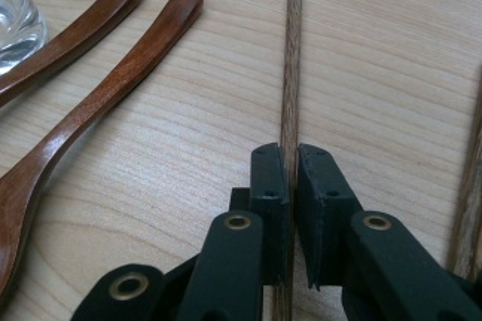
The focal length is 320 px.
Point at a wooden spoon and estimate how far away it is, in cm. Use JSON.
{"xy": [116, 3], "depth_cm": 15.2}
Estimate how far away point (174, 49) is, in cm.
14.7
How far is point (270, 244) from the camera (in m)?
0.077
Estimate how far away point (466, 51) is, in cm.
14.5
